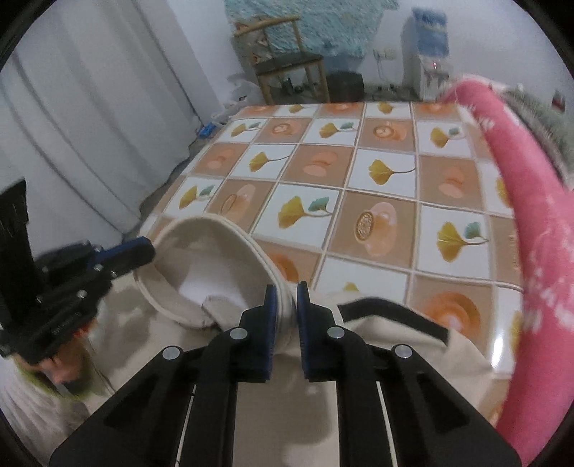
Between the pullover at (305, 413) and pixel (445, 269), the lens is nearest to the pullover at (305, 413).
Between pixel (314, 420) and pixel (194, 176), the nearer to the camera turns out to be pixel (314, 420).
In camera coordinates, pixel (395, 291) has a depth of 7.7 in.
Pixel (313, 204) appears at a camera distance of 11.1 in.
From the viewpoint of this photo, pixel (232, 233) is 6.1 in away.
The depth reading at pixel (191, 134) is 60.0 in.
